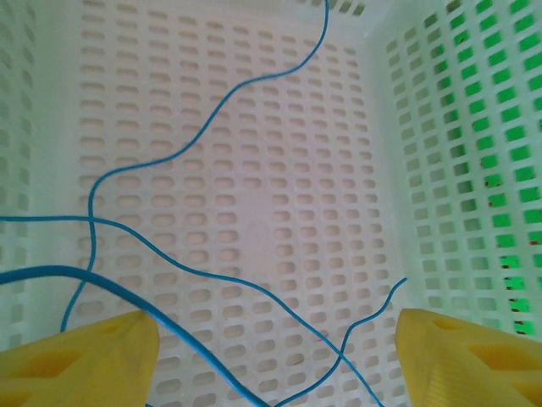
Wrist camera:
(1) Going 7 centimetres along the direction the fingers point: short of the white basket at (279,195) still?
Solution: yes
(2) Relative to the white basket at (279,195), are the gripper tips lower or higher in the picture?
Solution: lower
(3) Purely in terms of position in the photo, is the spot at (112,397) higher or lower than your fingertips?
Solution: lower
